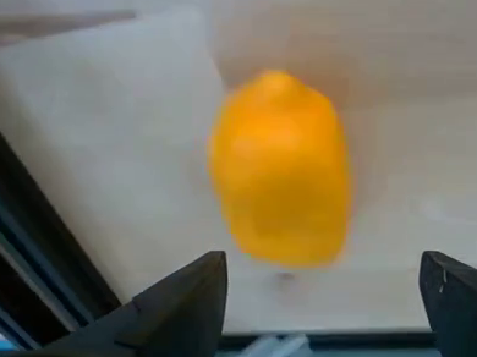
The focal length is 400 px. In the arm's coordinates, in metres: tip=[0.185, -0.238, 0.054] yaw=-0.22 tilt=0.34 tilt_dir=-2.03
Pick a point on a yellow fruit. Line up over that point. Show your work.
Yellow fruit: pixel (278, 148)
Where the gripper would land: (330, 195)
Gap right in the picture ≈ -0.017 m
Gap up in the picture ≈ 0.019 m
Picture right, in the arm's axes = (cos(yaw), sin(yaw)) = (cos(-0.22), sin(-0.22)) = (0.976, -0.218)
Picture up, in the arm's axes = (-sin(yaw), cos(yaw)) = (0.218, 0.976)
Move = gap right × picture right + gap up × picture up = -0.017 × (0.976, -0.218) + 0.019 × (0.218, 0.976) = (-0.012, 0.022) m
New position = tip + move = (0.185, -0.238) + (-0.012, 0.022) = (0.173, -0.216) m
Length of the move = √((-0.012)² + 0.022²) = 0.025 m
Lined up before moving (within 0.02 m)? 0.025 ≥ 0.02, so no
